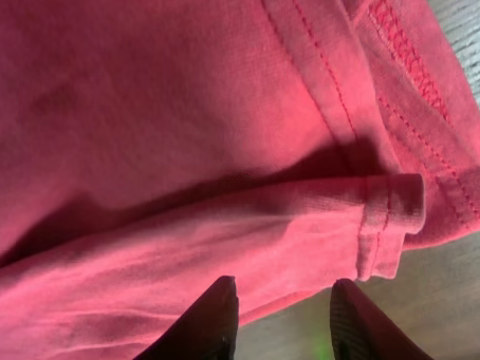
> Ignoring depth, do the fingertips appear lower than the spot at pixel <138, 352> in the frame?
no
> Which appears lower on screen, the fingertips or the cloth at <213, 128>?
the fingertips
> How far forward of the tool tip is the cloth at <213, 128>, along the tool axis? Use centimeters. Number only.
3
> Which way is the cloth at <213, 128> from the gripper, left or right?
left
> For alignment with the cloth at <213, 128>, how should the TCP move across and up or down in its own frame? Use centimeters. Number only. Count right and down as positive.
-2, -4
